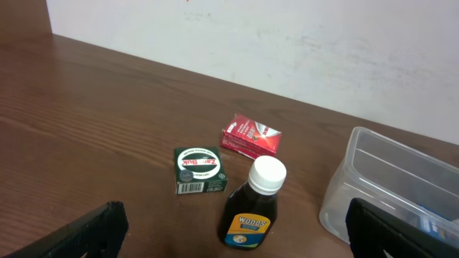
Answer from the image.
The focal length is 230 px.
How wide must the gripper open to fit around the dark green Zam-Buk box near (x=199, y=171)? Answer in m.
0.060 m

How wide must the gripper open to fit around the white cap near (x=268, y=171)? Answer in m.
0.028 m

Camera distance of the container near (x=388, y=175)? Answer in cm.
31.1 cm

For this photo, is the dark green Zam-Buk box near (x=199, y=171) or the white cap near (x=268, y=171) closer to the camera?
The white cap

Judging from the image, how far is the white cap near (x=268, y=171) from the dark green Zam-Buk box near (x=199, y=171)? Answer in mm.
123 mm

